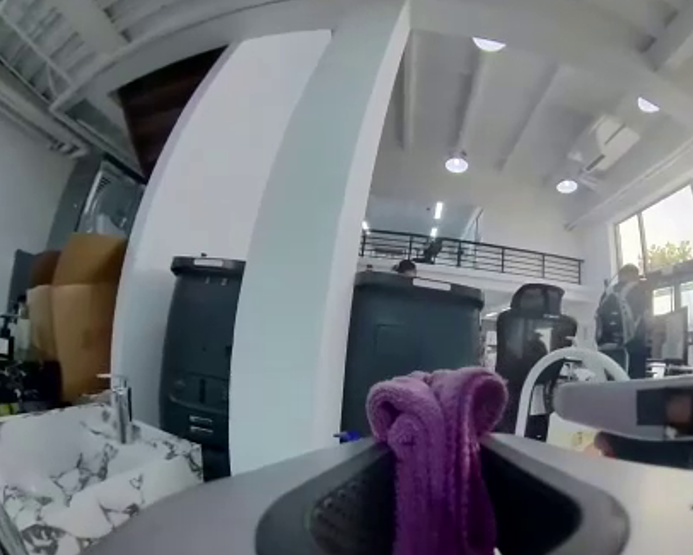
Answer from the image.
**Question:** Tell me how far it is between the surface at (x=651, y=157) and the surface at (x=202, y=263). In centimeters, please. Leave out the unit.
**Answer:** 627.9

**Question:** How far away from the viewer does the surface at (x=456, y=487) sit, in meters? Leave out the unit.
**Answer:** 0.066

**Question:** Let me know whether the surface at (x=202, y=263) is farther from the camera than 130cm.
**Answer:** No.

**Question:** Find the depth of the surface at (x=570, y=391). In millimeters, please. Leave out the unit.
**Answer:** 99

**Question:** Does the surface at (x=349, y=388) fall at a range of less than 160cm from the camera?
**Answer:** Yes.

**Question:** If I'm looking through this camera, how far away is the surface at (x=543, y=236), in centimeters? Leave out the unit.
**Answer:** 530.7

